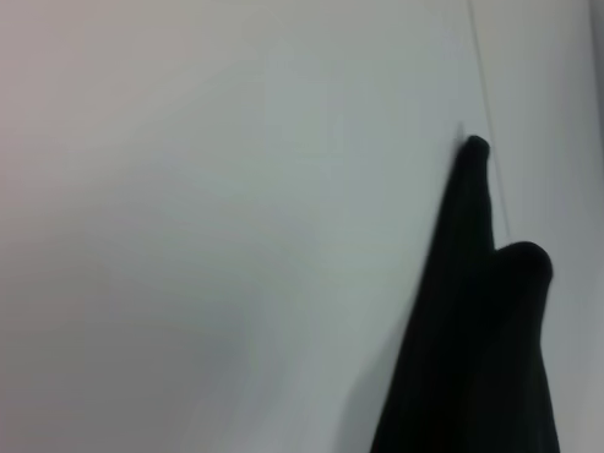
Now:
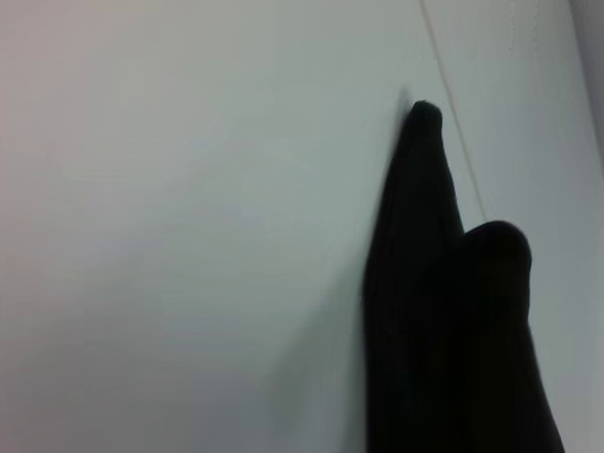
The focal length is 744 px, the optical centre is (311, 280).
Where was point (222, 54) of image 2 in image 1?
[349, 90]
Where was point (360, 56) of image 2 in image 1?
[434, 96]
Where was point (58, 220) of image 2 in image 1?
[256, 203]
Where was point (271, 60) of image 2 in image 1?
[377, 96]
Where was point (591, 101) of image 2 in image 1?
out of view
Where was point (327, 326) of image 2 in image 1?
[394, 309]
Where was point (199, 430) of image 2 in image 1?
[315, 367]
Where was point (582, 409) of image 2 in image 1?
[570, 425]
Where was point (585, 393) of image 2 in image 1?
[573, 411]
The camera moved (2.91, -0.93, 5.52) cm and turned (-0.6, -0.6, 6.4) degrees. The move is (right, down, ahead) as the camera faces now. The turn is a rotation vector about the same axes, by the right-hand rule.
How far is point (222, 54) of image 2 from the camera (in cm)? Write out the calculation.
Same point in image 1: (349, 90)
Lens distortion: small
Corrected for the turn = (349, 90) rotated by (0.6, 0.6, -6.4) degrees = (335, 78)
Parallax in x = 335 − 222 = 113 px
Pixels from centre = 335 − 311 = 24 px
Depth = (focal length × move right − pixels from centre × move ahead) ÷ parallax = (744 × 2.91 − 24 × 5.52) ÷ 113 = (2165.04 − 132.48) ÷ 113 = 2032.56 ÷ 113 = 18.0 cm
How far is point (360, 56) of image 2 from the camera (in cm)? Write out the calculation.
Same point in image 1: (434, 96)
Lens distortion: small
Corrected for the turn = (434, 96) rotated by (0.6, 0.6, -6.4) degrees = (421, 74)
Parallax in x = 421 − 360 = 61 px
Pixels from centre = 421 − 311 = 110 px
Depth = (focal length × move right − pixels from centre × move ahead) ÷ parallax = (744 × 2.91 − 110 × 5.52) ÷ 61 = (2165.04 − 607.2) ÷ 61 = 1557.84 ÷ 61 = 25.5 cm
